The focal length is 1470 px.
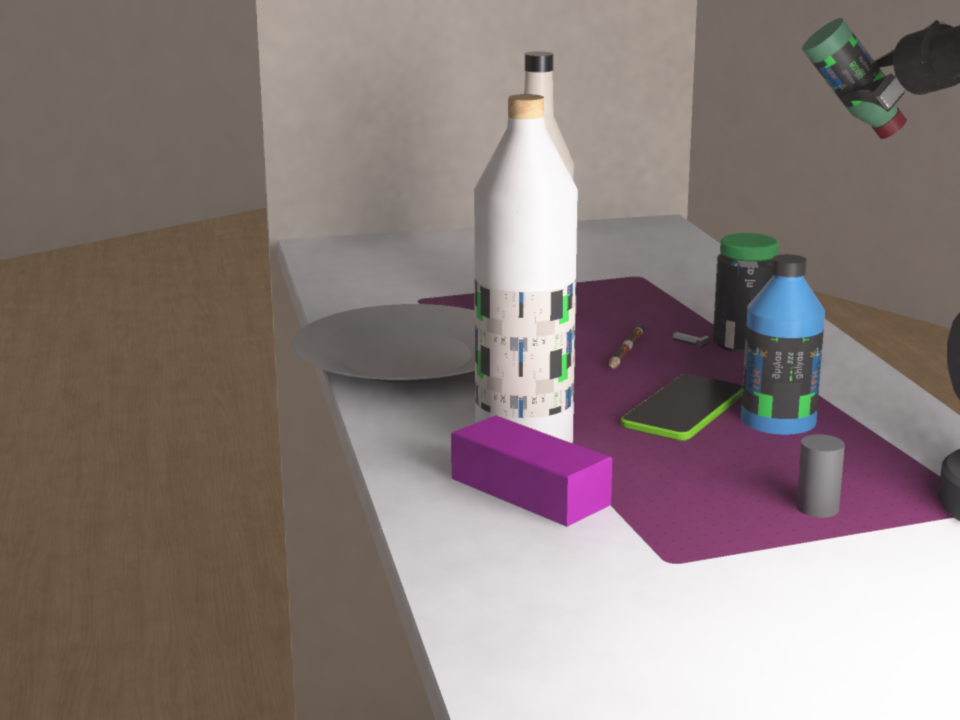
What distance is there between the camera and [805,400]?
1.339 meters

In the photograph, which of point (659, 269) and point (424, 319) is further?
point (659, 269)

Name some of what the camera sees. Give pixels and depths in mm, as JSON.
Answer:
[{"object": "pen", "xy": [626, 346], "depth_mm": 1543}, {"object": "hex key", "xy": [691, 339], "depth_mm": 1572}]

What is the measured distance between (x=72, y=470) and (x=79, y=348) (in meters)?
0.801

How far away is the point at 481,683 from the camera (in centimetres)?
96.2

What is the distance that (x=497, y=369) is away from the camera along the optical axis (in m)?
1.272

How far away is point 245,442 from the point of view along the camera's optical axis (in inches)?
130.68

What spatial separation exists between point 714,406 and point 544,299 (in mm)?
239

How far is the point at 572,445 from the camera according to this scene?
121.4 cm

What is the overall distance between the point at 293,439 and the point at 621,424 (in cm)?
81.8

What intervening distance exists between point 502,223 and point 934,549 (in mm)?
430

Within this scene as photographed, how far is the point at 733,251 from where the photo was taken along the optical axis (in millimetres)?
1516

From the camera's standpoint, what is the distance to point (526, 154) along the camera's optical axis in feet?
3.999

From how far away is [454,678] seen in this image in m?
0.967

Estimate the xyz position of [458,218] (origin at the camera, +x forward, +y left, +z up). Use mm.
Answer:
(2021, 29, 194)

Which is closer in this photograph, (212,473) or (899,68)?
(899,68)

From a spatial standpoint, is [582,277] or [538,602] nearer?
[538,602]

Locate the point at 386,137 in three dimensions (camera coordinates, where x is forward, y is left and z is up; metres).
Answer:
(1.961, 0.124, 0.296)
